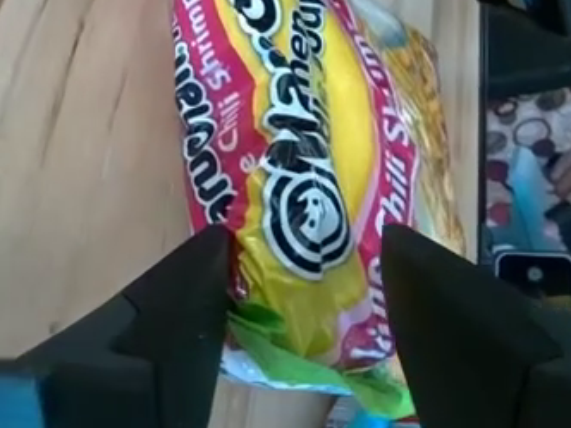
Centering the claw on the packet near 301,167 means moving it 0.002 metres left and 0.014 metres up.
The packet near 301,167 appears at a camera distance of 0.113 metres.
